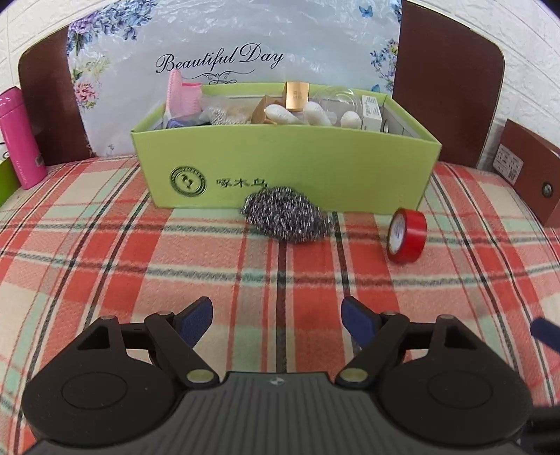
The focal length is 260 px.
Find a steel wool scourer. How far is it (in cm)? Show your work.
Position in the image: (285, 218)
Edge pixels: (244, 201), (332, 228)
Span in the image = √((332 − 244)² + (228 − 201)²) = 92 px
Physical span ≈ 7.7 cm
Depth = focal length × physical span ÷ span in the image = 260 × 7.7 ÷ 92 = 21.8 cm
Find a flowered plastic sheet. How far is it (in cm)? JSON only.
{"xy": [224, 45], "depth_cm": 26.3}
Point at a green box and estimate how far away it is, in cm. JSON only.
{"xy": [287, 165], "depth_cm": 21.5}
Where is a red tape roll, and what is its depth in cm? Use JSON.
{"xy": [405, 236], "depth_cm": 18.7}
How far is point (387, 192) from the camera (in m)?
0.231
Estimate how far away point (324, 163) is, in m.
0.211
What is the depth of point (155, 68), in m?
0.276
